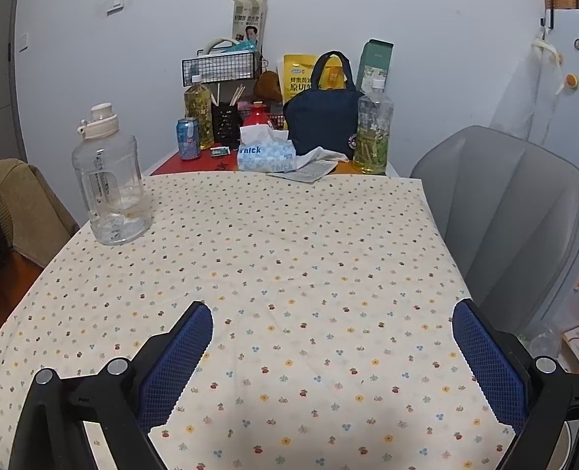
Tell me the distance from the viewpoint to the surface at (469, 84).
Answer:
About 91.5 centimetres from the camera.
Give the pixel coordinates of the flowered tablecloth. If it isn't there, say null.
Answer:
(281, 248)
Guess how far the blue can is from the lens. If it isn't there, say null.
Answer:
Depth: 77.6 centimetres.
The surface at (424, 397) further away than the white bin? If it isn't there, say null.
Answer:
null
